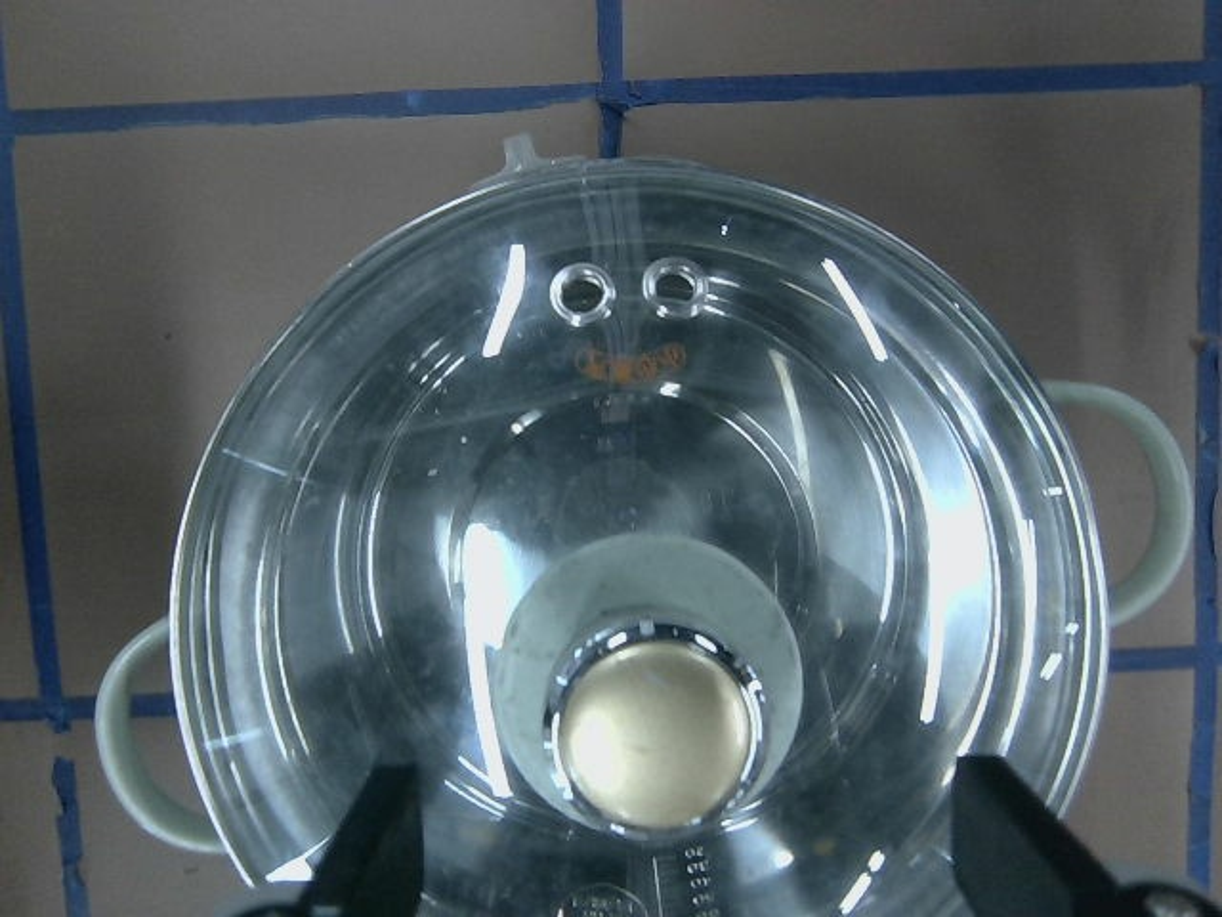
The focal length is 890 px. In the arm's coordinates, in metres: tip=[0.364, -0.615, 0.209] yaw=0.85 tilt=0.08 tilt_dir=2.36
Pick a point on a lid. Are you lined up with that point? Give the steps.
Lid: at (690, 631)
Spot straight below the gripper: (677, 761)
Gap right in the picture ≈ 0.004 m
Gap up in the picture ≈ 0.024 m
Picture right, in the arm's axes = (cos(yaw), sin(yaw)) = (cos(0.85), sin(0.85)) = (0.660, 0.751)
Picture up, in the arm's axes = (-sin(yaw), cos(yaw)) = (-0.751, 0.660)
Move = gap right × picture right + gap up × picture up = 0.004 × (0.660, 0.751) + 0.024 × (-0.751, 0.660) = (-0.015, 0.019) m
Goal = tip + move = (0.364, -0.615) + (-0.015, 0.019) = (0.349, -0.596) m
Distance to move = √((-0.015)² + 0.019²) = 0.024 m
Lined up (within 0.02 m)? 0.024 ≥ 0.02, so no
